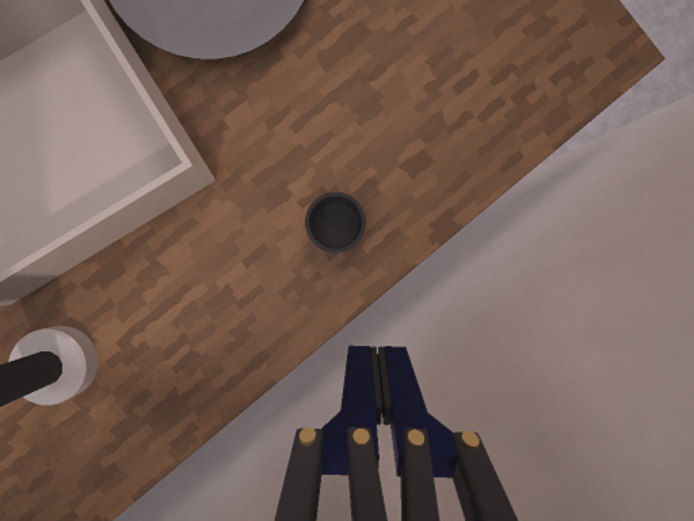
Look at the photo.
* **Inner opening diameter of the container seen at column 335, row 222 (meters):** 0.062
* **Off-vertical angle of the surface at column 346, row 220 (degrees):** 90
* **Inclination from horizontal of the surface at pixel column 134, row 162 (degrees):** 0
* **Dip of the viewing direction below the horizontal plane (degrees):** 89
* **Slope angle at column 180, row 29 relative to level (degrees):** 18
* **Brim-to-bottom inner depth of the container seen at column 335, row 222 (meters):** 0.028
